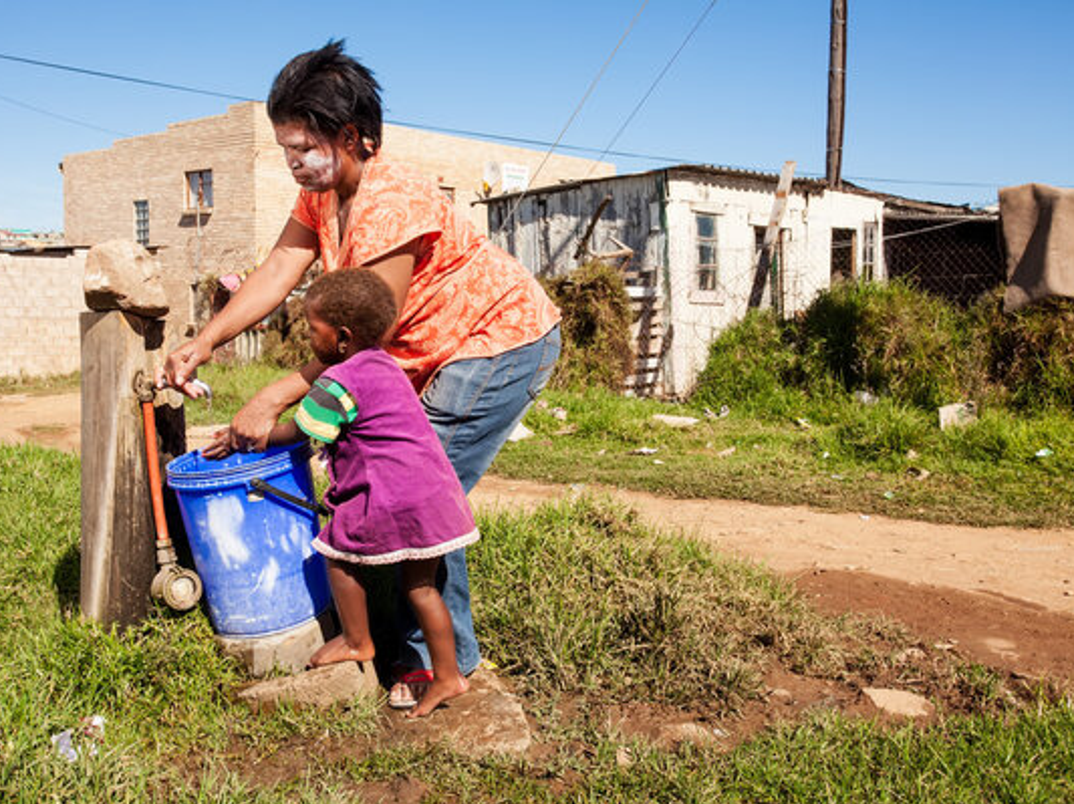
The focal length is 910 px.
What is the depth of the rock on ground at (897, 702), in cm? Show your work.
Opposite edges: (864, 695), (933, 706)
Actual size ~ 23.0 cm
Size in pixels = sqrt((933 - 864)**2 + (706 - 695)**2) = 70 px
Depth = focal length * actual size / size in pixels = 910 * 23.0 / 70 = 299.0 cm
